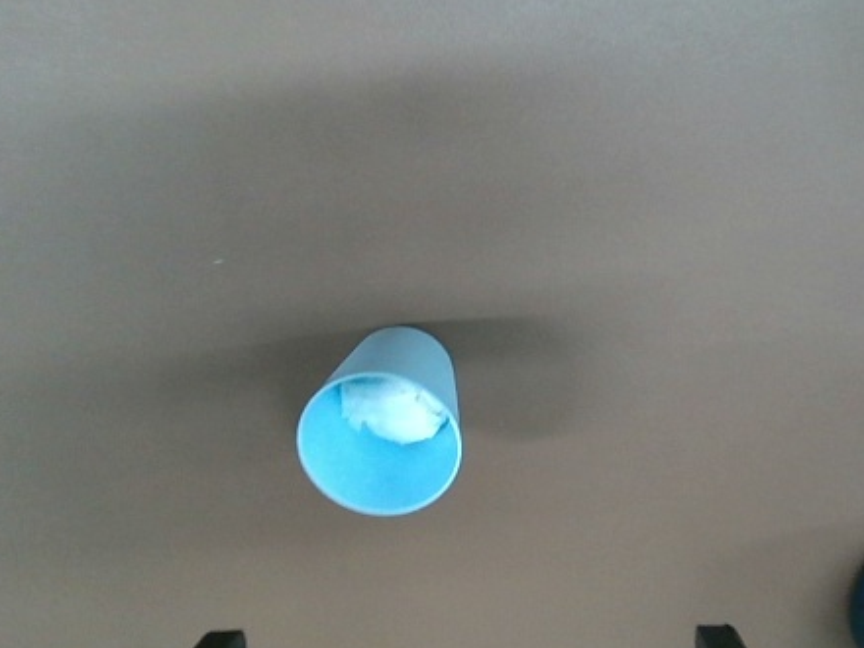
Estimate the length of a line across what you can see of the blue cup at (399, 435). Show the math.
Physical span ~ 7.8 cm
Opposite edges: (335, 372), (449, 485)
Span in the image = sqrt((449 - 335)**2 + (485 - 372)**2) = 161 px
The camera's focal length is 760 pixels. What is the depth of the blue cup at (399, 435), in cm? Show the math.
Depth = focal length * physical span / span in the image = 760 * 7.8 / 161 = 36.8 cm
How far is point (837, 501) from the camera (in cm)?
46.6
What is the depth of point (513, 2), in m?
0.35
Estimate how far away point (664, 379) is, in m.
0.43
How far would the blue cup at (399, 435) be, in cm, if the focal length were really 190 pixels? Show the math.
Depth = focal length * physical span / span in the image = 190 * 7.8 / 161 = 9.2 cm
